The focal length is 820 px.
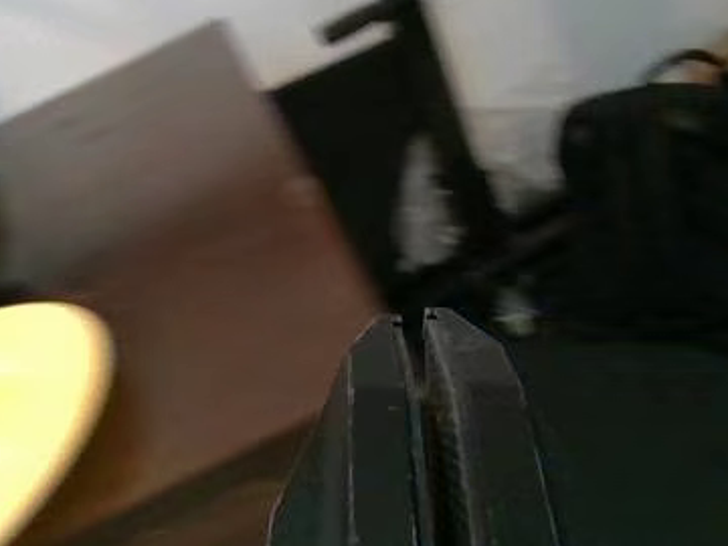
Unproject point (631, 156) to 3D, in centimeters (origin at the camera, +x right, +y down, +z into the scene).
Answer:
(33.0, -14.5, 102.8)

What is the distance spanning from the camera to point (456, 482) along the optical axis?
0.249 feet

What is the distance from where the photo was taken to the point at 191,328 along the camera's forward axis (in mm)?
345

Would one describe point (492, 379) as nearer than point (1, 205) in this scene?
Yes

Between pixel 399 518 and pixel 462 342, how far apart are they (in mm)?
27

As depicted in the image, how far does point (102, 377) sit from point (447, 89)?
0.820 metres

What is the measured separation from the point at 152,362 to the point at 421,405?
26.2 centimetres

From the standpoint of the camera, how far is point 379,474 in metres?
0.075

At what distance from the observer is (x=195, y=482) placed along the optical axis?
0.282 meters

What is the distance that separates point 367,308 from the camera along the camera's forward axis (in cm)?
31.5

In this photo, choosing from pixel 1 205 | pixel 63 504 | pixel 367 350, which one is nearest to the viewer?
pixel 367 350

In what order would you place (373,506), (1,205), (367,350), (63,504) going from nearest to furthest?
(373,506), (367,350), (63,504), (1,205)

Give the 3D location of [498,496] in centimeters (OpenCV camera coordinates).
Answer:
(1.2, 1.9, 7.3)

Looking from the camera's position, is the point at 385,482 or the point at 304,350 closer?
the point at 385,482

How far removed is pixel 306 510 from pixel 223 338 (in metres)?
0.262

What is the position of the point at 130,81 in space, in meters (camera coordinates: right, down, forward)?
(-0.211, -0.173, 0.727)

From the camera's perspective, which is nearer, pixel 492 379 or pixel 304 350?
pixel 492 379

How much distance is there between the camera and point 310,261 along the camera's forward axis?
0.357m

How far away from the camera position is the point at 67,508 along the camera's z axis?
282 mm

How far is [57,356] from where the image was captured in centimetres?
35.7

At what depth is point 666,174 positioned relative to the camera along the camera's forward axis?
3.334 feet
